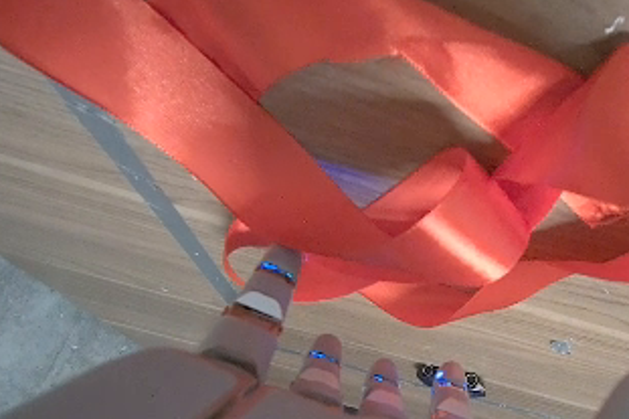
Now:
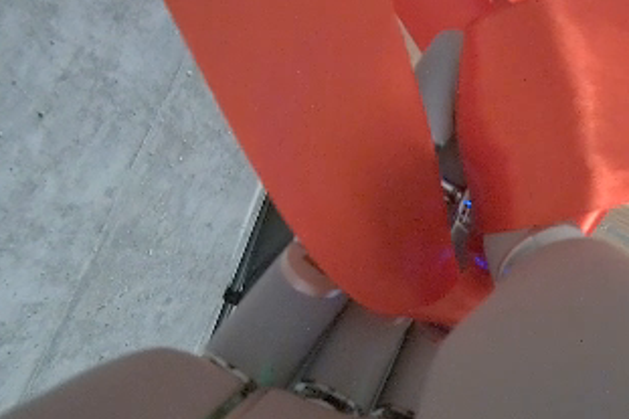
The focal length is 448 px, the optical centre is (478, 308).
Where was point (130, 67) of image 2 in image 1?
[7, 361]
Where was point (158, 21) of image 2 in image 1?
[42, 311]
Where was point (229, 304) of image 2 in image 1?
out of view
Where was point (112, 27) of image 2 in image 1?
out of view
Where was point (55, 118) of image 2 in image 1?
out of view
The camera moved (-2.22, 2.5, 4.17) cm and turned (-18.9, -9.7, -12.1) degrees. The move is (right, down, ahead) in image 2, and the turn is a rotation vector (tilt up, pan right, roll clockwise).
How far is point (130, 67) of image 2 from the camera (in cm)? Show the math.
In image 1: (7, 361)
Lens distortion: small, but non-square pixels can throw off triangulation
Depth by eye ≈ 45.4 cm
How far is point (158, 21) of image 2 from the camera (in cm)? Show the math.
In image 1: (42, 311)
Lens distortion: small, but non-square pixels can throw off triangulation
Depth by eye ≈ 46.4 cm
